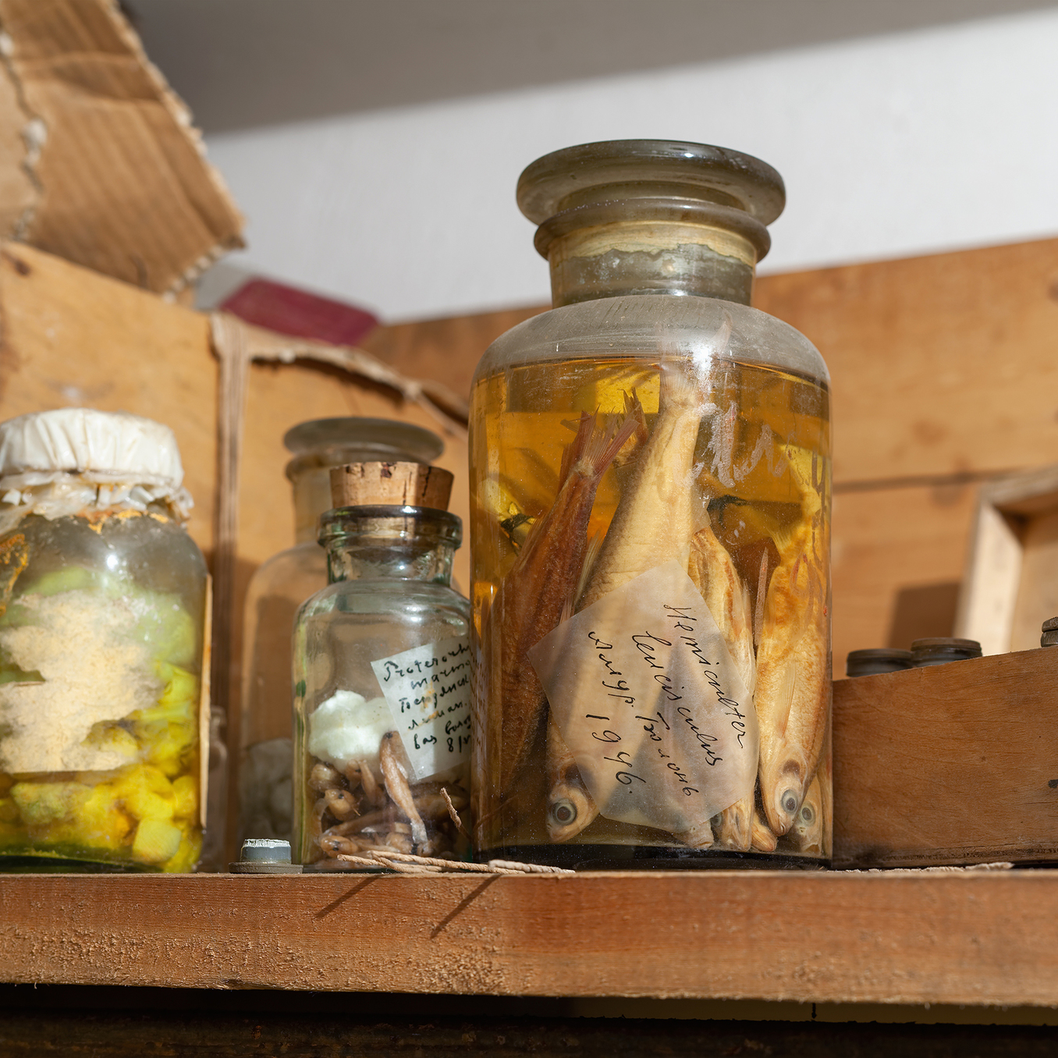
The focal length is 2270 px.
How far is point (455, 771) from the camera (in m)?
0.739
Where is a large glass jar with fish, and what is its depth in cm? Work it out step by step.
Position in the image: (649, 531)
Edges: (649, 141), (662, 864)
Apparent size = √((662 − 649)² + (864 − 141)²) = 723 px
Actual size ≈ 22.5 cm
Depth = focal length × actual size / apparent size = 2270 × 22.5 / 723 = 70.6 cm
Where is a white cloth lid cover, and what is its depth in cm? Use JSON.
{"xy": [86, 446], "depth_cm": 80.6}
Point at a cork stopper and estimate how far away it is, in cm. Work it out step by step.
Position in the image: (390, 484)
Edges: (331, 484), (451, 486)
Apparent size = √((451 − 331)² + (486 − 484)²) = 120 px
Actual size ≈ 4.1 cm
Depth = focal length × actual size / apparent size = 2270 × 4.1 / 120 = 77.6 cm
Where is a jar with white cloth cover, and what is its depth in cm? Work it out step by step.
Position in the image: (79, 654)
Edges: (69, 868), (88, 411)
Apparent size = √((88 − 69)² + (868 − 411)²) = 457 px
Actual size ≈ 16.0 cm
Depth = focal length × actual size / apparent size = 2270 × 16.0 / 457 = 79.5 cm
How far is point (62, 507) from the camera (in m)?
0.804
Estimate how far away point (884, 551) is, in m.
1.150
